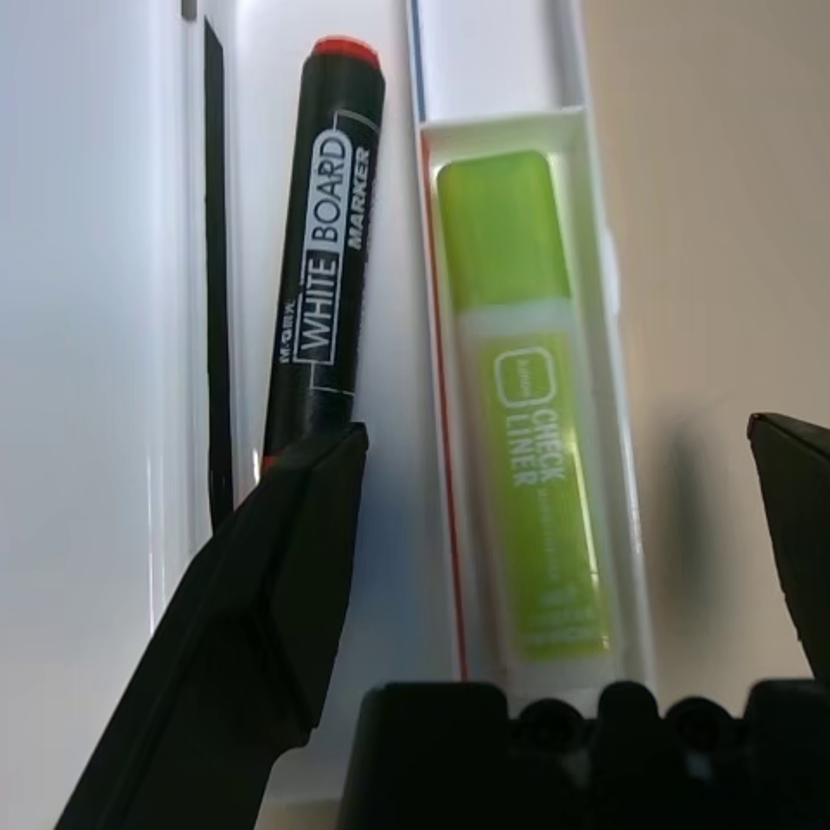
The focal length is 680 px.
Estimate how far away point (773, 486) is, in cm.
11.6
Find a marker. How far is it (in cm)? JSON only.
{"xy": [312, 379], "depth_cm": 13.8}
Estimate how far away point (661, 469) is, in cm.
15.6
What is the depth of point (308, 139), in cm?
14.6
